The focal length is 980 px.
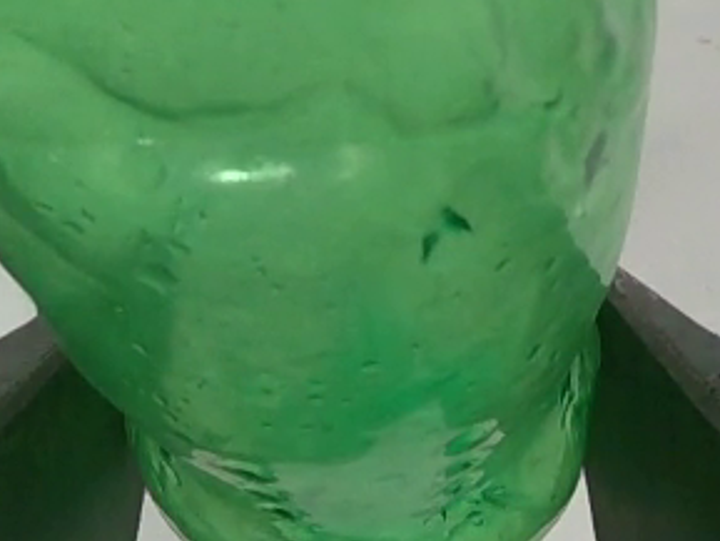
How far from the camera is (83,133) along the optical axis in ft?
0.211

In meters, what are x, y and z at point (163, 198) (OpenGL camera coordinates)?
(-0.013, 0.005, -0.066)

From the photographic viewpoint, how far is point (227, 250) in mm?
69

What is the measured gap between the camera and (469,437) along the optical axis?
9.4cm

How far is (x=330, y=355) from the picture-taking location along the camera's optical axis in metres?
0.078

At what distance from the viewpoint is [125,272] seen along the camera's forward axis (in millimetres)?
70

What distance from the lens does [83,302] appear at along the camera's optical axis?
7.5 centimetres

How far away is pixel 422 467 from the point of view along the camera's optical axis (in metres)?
0.093

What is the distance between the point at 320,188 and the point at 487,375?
0.029 metres

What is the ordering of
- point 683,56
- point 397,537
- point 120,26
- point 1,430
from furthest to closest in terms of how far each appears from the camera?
point 683,56 > point 397,537 > point 1,430 > point 120,26

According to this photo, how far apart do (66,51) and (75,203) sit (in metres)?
0.011

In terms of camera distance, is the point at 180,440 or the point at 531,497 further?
the point at 531,497

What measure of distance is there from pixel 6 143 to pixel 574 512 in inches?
10.38

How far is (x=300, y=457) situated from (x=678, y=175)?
26.9cm

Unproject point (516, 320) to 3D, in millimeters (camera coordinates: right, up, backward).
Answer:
(14, -4, -85)

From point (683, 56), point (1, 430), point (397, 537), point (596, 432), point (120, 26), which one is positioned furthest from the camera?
point (683, 56)

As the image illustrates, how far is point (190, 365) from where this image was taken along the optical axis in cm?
7.8

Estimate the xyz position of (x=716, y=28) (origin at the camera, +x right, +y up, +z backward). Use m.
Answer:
(0.127, 0.086, -0.338)

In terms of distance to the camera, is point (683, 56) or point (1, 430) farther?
point (683, 56)

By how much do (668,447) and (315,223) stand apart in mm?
50

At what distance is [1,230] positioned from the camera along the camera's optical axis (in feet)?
0.233

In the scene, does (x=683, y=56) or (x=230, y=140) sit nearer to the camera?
(x=230, y=140)

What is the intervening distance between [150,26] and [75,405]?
5.5 centimetres
